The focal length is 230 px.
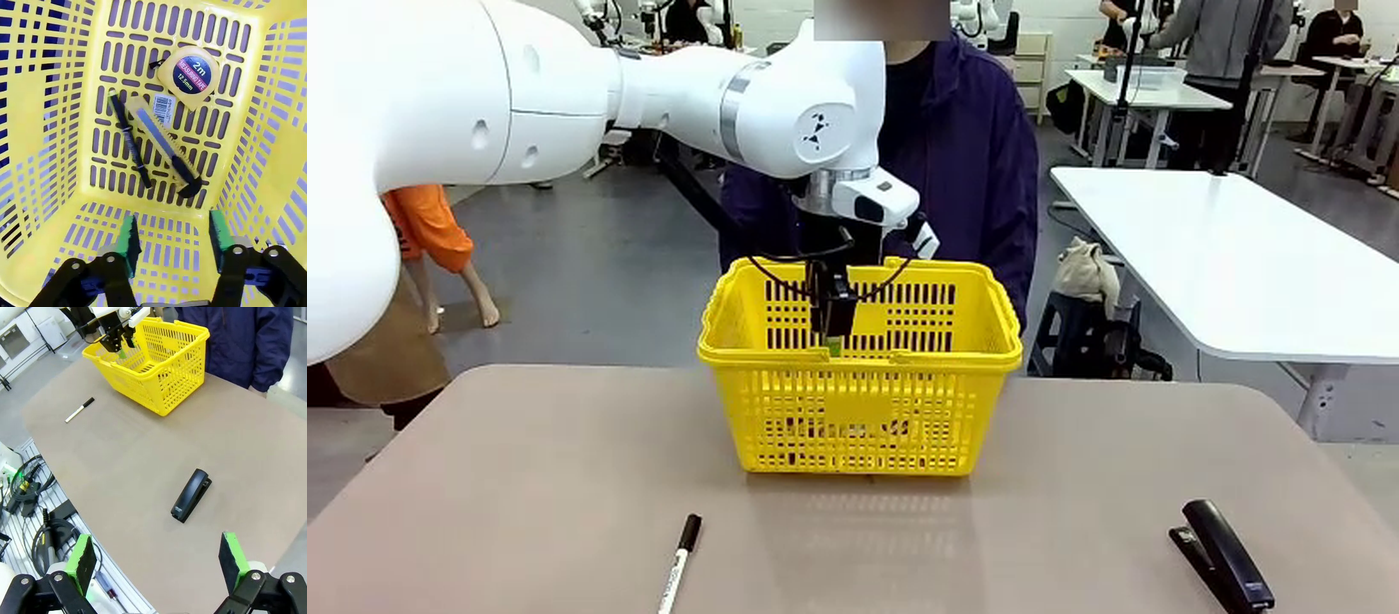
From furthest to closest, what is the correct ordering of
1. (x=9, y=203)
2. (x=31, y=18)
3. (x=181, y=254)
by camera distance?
1. (x=181, y=254)
2. (x=9, y=203)
3. (x=31, y=18)

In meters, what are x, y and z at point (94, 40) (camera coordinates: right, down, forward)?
(-0.068, -0.130, 0.239)

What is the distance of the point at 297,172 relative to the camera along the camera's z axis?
146 mm

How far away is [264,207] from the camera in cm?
18.2

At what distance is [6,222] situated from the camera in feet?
0.565

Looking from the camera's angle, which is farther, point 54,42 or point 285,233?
point 54,42

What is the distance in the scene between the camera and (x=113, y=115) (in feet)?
0.911

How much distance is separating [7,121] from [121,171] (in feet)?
0.579

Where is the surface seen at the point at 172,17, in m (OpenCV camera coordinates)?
(0.020, -0.152, 0.227)

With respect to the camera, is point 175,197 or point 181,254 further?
point 175,197

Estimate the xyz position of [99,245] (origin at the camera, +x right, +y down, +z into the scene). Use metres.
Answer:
(-0.065, 0.110, 0.256)

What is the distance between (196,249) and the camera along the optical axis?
272 millimetres

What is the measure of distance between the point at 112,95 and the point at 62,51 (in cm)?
8.2

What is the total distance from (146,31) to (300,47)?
0.162 meters

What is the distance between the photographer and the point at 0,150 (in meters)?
0.152

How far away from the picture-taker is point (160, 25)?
9.13 inches

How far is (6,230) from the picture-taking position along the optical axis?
6.81 inches

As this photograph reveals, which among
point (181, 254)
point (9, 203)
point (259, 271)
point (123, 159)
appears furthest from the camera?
point (123, 159)

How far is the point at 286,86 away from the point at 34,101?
0.714ft

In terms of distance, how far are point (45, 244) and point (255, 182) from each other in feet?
0.774

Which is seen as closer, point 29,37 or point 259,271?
point 259,271

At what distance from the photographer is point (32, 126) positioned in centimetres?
18.6

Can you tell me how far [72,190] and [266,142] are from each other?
244mm
